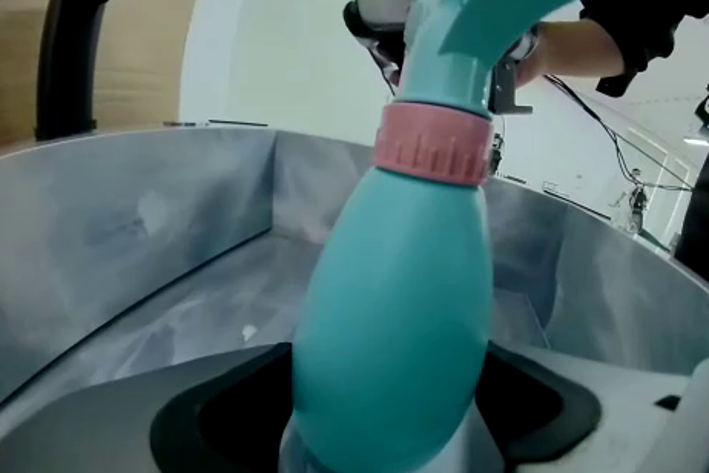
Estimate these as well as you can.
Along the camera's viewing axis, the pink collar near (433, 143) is 5.2 centimeters out.
